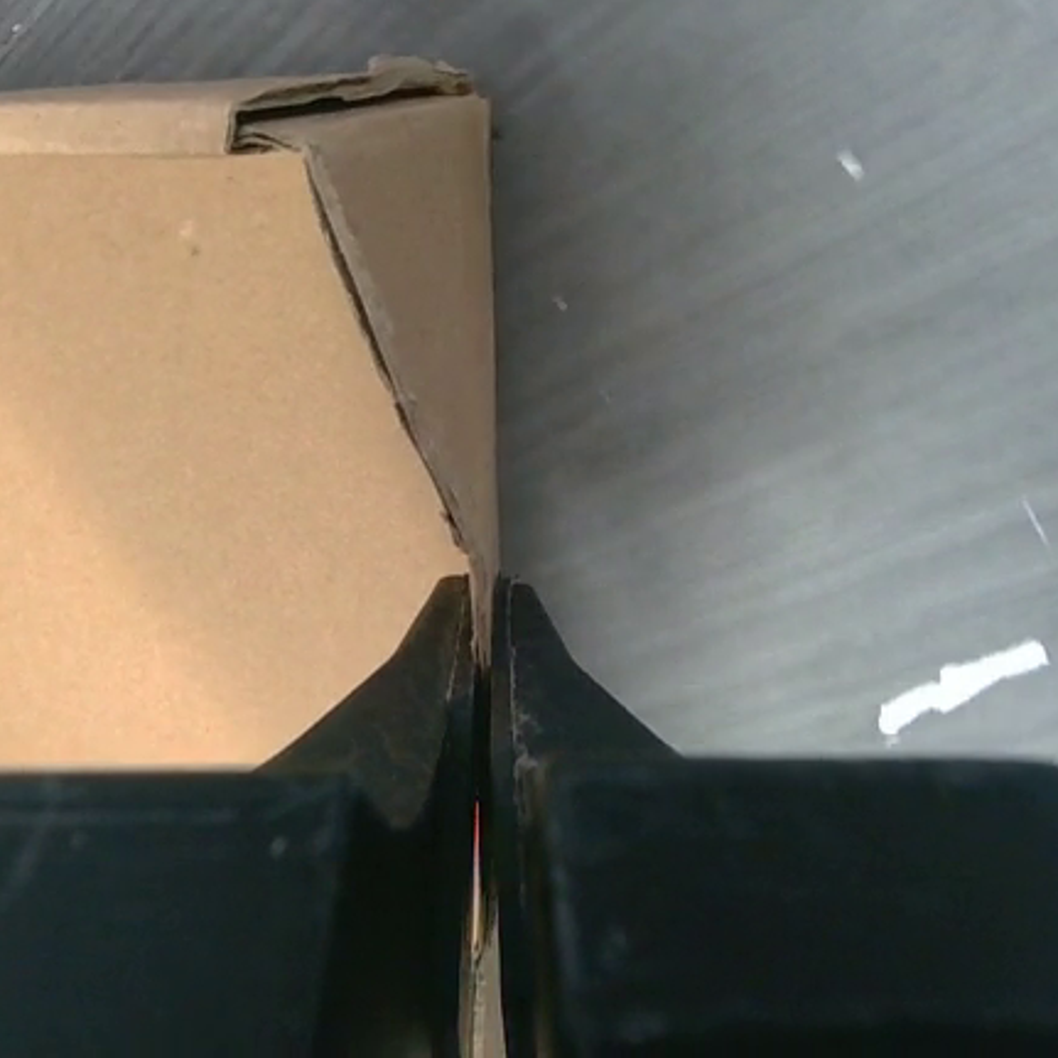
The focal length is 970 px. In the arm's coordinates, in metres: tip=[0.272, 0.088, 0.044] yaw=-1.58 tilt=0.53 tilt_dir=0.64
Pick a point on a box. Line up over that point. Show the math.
Box: pixel (106, 376)
Going straight down, the gripper lands at: (540, 506)
Offset right in the image: about -0.077 m
Offset up in the image: about 0.022 m
Image right, in the arm's axes = (cos(yaw), sin(yaw)) = (cos(-1.58), sin(-1.58)) = (-0.009, -1.000)
Image up, in the arm's axes = (-sin(yaw), cos(yaw)) = (1.000, -0.009)
Move = offset right * image right + offset up * image up = -0.077 * (-0.009, -1.000) + 0.022 * (1.000, -0.009) = (0.023, 0.077) m
Target = tip + move = (0.272, 0.088) + (0.023, 0.077) = (0.295, 0.165) m
Length of the move = sqrt(0.023^2 + 0.077^2) = 0.080 m
Lined up already (within 0.02 m)? 0.080 >= 0.02, so no
